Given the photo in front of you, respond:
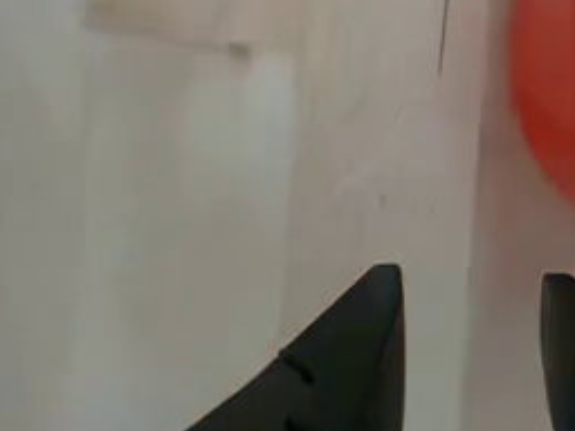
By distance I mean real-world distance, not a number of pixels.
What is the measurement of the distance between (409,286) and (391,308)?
83 mm

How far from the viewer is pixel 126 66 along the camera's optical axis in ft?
0.50

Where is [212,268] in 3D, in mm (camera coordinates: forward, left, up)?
(160, 15, -11)

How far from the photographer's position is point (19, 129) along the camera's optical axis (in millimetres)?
149

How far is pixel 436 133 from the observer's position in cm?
16.8

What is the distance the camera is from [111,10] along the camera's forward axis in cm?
14.9

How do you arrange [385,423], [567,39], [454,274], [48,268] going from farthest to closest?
[454,274] > [48,268] > [567,39] > [385,423]

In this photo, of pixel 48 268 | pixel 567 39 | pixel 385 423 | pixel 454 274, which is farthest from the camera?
pixel 454 274

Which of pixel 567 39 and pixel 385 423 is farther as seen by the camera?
pixel 567 39

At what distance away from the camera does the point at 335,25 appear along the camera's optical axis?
15.9 cm

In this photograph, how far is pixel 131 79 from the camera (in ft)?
0.50

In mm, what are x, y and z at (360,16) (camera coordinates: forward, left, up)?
(160, -17, 45)

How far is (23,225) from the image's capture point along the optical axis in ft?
0.50

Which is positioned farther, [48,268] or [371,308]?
[48,268]

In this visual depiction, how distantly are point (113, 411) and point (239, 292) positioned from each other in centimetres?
3.4

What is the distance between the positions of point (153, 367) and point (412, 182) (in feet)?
0.23

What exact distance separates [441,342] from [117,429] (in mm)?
74

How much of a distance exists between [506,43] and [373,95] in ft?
0.12

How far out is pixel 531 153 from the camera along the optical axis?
0.565ft

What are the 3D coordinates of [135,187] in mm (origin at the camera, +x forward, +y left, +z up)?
(155, 30, 6)

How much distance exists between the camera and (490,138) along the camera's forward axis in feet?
0.56

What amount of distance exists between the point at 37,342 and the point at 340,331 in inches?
3.52
